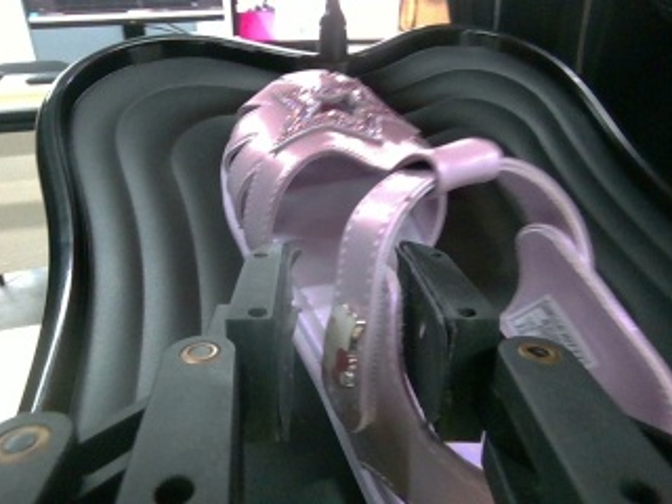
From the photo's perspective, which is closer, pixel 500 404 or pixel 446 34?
pixel 500 404

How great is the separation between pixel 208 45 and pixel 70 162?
97mm

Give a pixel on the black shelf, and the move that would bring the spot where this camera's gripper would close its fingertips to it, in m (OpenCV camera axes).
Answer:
(116,158), offset (-0.096, -0.048, 0.077)

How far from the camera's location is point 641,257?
204 millimetres

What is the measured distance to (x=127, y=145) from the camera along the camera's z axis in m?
0.195

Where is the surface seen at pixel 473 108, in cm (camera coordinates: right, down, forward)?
(7.3, -7.8, 25.2)

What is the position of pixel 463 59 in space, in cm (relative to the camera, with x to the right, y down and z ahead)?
(7.4, -11.3, 27.3)

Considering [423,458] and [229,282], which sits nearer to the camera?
[423,458]

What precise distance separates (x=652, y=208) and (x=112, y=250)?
9.15 inches

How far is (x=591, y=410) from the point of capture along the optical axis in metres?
0.060

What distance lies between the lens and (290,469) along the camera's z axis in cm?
12.7

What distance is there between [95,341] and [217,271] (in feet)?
0.152

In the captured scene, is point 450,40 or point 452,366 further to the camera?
point 450,40

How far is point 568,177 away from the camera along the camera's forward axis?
0.231m

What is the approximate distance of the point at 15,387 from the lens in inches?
12.10

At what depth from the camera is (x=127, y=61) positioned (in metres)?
0.224

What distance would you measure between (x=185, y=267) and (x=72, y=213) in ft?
0.161

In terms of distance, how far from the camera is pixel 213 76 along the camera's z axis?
227mm
